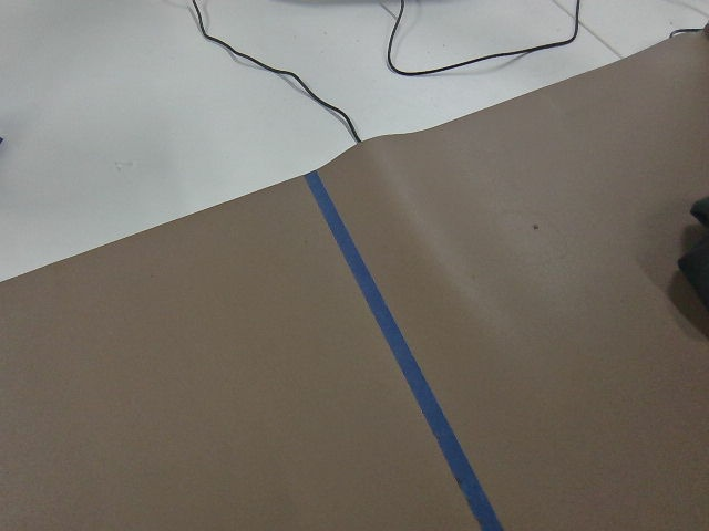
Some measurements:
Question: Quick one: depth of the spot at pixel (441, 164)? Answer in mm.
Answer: 384 mm

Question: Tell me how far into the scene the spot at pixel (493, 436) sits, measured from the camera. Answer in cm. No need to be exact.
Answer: 28 cm

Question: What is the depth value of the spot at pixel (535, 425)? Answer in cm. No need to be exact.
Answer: 28 cm

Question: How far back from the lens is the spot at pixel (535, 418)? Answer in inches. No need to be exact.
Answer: 11 in

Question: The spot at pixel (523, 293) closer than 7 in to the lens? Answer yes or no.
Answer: no

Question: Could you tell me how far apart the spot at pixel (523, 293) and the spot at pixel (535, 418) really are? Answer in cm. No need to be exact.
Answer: 8 cm

